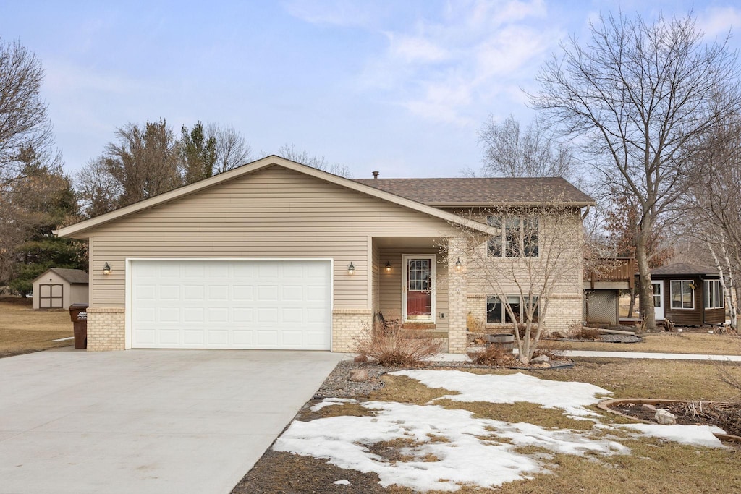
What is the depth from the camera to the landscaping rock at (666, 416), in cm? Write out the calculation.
Opposite edges: (654, 417), (675, 417)
True size parallel to the image plane ≈ 25.8 cm
Apparent size = 675 − 654 = 21 px
Focal length ≈ 590 px
Depth = focal length × true size ÷ apparent size = 590 × 25.8 ÷ 21 = 724.9 cm
